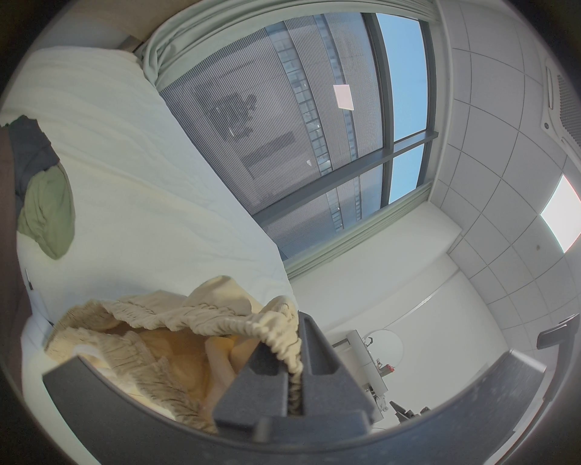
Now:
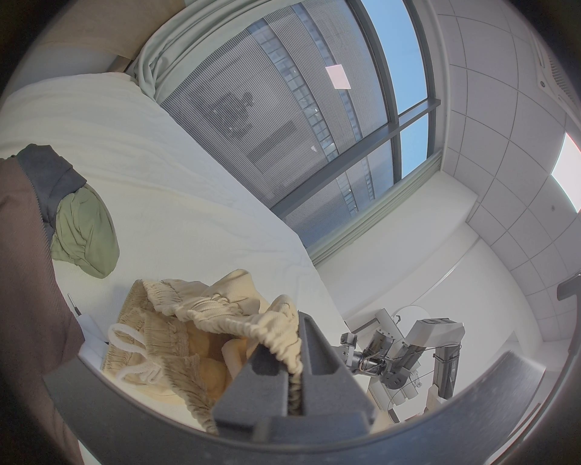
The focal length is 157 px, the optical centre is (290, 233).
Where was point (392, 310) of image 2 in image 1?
[364, 333]
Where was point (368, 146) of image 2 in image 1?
[361, 168]
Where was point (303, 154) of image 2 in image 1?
[297, 166]
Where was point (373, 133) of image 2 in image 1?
[368, 155]
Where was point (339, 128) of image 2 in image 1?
[335, 145]
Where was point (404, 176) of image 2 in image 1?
[391, 202]
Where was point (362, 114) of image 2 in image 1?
[360, 136]
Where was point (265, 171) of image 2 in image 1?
[255, 176]
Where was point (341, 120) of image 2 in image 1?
[338, 138]
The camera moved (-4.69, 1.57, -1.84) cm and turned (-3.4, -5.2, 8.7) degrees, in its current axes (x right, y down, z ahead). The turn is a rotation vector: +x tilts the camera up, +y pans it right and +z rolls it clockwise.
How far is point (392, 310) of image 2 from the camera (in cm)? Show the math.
In image 1: (364, 333)
Lens distortion: too large to triangulate
Depth ≈ 186.4 cm
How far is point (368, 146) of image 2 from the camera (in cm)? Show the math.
In image 1: (361, 168)
Lens distortion: too large to triangulate
Depth ≈ 132.3 cm
